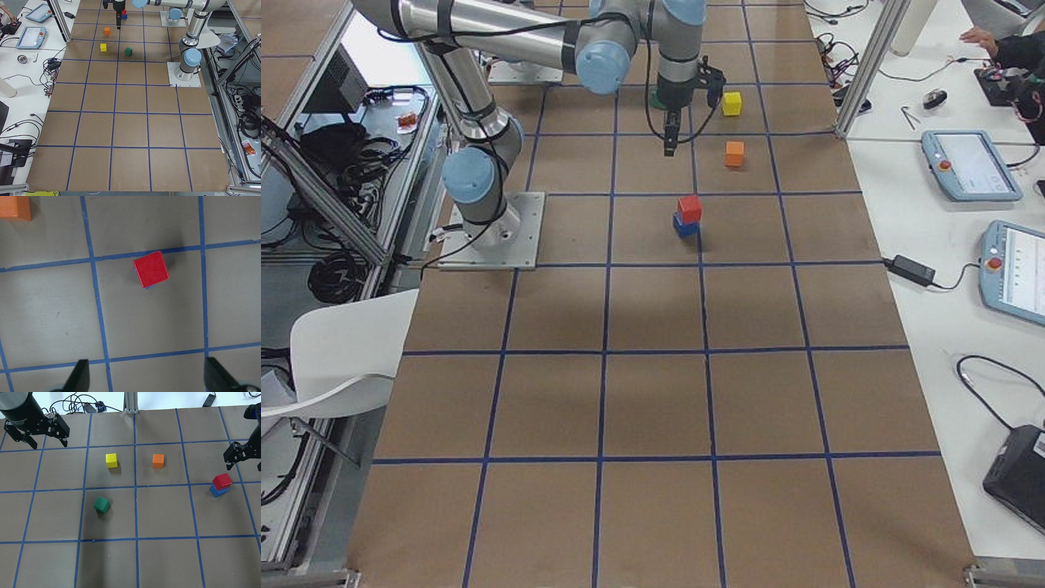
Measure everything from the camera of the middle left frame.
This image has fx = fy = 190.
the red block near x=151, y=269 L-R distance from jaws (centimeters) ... 2 right
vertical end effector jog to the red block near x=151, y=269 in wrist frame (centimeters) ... 8 up
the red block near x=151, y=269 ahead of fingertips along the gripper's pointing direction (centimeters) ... 17
